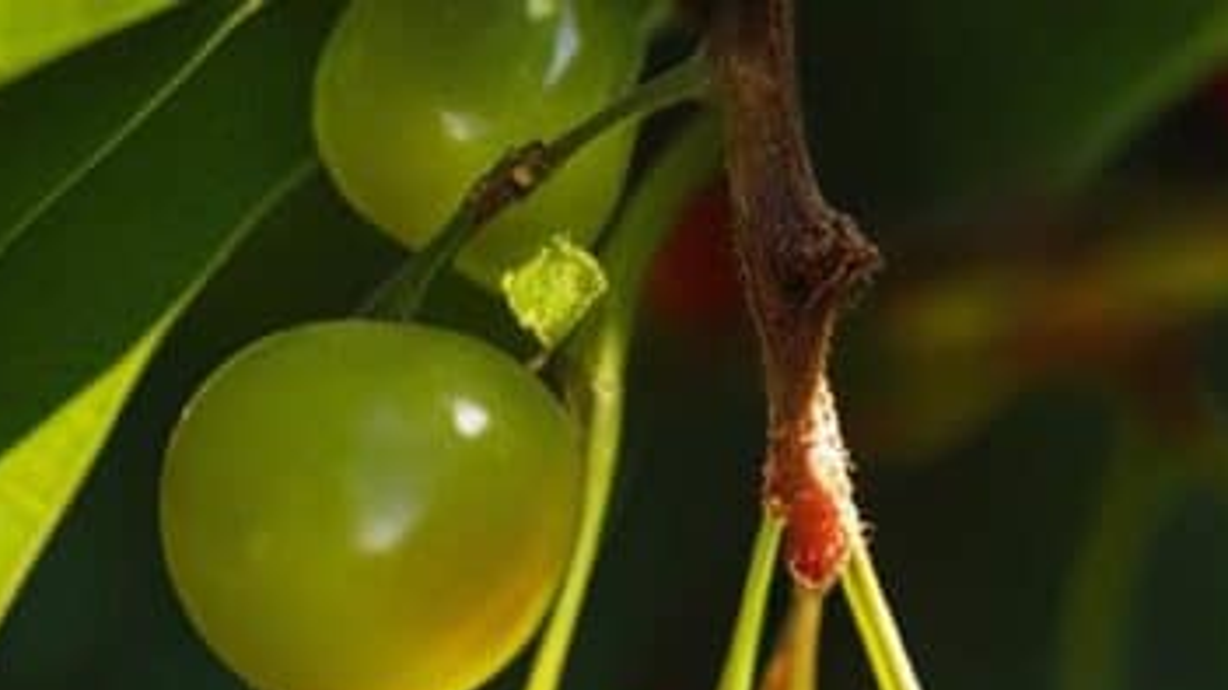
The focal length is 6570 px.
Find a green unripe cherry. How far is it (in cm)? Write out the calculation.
Position in the image: (369, 516)
Edges: (169, 558), (579, 467)
Apparent size = √((579 − 169)² + (558 − 467)²) = 420 px
Actual size ≈ 1.8 cm
Distance from the camera = focal length × actual size / apparent size = 6570 × 1.8 / 420 = 28.2 cm
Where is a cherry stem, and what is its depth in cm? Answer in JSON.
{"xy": [600, 474], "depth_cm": 29.0}
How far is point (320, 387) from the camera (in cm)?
27.7
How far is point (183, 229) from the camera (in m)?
0.300
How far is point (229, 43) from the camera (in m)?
0.303
